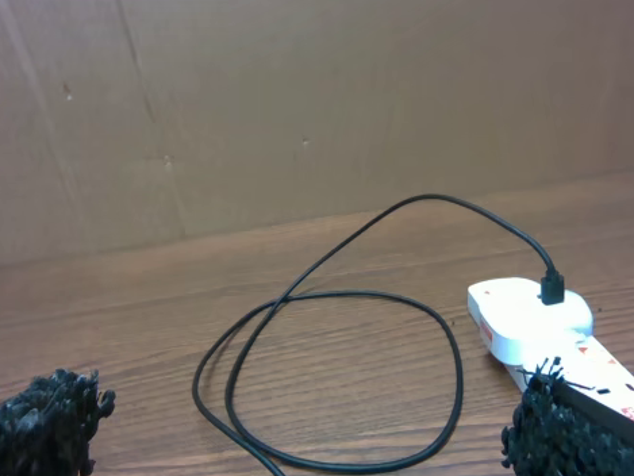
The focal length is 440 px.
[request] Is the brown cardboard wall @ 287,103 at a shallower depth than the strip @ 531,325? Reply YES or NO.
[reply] NO
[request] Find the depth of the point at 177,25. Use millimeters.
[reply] Somewhere near 527 mm.
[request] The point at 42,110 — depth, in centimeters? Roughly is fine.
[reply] Somewhere near 57 cm.
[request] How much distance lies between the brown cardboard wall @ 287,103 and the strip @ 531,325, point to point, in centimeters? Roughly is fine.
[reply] ~40 cm
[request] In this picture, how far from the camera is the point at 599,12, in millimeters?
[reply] 528 mm from the camera.
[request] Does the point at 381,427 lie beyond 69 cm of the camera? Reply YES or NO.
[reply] NO
